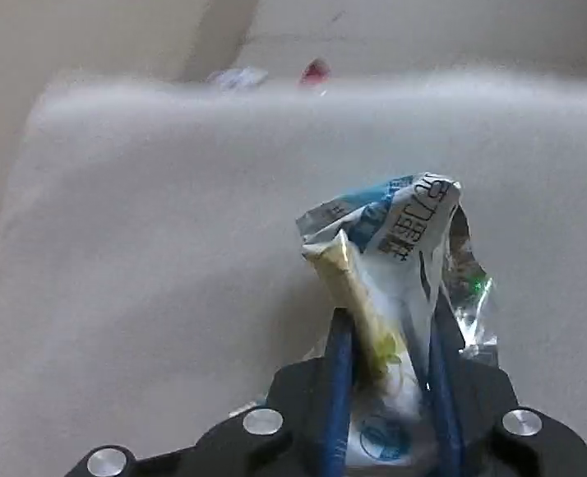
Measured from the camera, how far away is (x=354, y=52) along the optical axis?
2.357ft

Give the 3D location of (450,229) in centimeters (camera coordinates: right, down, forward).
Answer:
(3.8, -0.2, 11.8)

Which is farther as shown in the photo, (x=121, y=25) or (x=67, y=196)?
(x=121, y=25)

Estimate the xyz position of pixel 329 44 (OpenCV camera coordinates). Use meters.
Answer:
(0.049, -0.299, 0.744)

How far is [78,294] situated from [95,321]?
0.060ft

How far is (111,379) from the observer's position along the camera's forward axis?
198mm

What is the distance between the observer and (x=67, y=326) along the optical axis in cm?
21.7

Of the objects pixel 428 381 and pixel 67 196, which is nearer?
pixel 428 381

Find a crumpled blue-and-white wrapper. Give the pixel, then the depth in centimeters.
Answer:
(399, 263), 11.7 centimeters

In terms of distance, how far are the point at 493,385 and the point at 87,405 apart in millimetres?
180

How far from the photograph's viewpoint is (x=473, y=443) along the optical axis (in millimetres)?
73

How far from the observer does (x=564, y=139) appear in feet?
0.443

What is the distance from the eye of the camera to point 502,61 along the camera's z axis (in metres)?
0.606

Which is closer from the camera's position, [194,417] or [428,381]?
[428,381]

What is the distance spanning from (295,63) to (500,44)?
1.044 feet

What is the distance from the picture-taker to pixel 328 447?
3.04 inches

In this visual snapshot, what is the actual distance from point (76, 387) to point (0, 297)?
86 millimetres

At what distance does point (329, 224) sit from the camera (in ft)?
0.417
